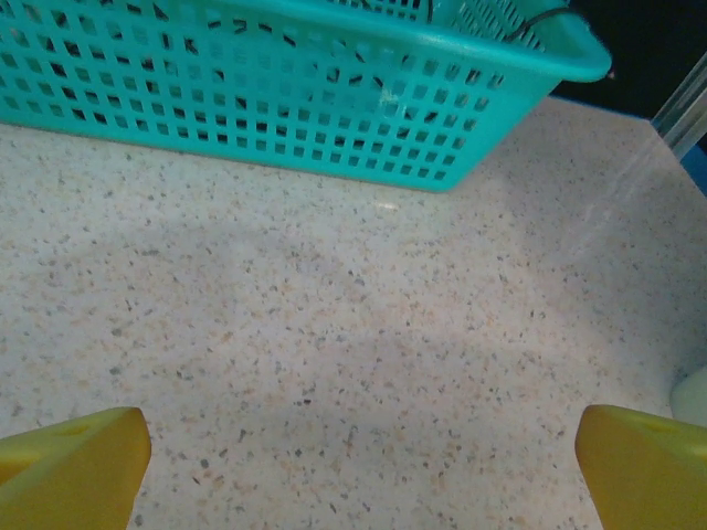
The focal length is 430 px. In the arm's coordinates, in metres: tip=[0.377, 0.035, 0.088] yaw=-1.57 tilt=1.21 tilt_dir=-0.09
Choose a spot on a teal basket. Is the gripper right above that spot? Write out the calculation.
Teal basket: at (396, 93)
Going straight down, the gripper lands at: (311, 516)
Gap right in the image ~ 0.018 m
Gap up in the image ~ 0.164 m
Image right, in the arm's axes = (cos(yaw), sin(yaw)) = (cos(-1.57), sin(-1.57)) = (0.001, -1.000)
Image up, in the arm's axes = (-sin(yaw), cos(yaw)) = (1.000, 0.001)
Move = gap right * image right + gap up * image up = 0.018 * (0.001, -1.000) + 0.164 * (1.000, 0.001) = (0.164, -0.018) m
Goal = tip + move = (0.377, 0.035) + (0.164, -0.018) = (0.541, 0.017) m
Length of the move = sqrt(0.164**2 + (-0.018)**2) = 0.165 m
Lined up (within 0.02 m)? 0.165 >= 0.02, so no
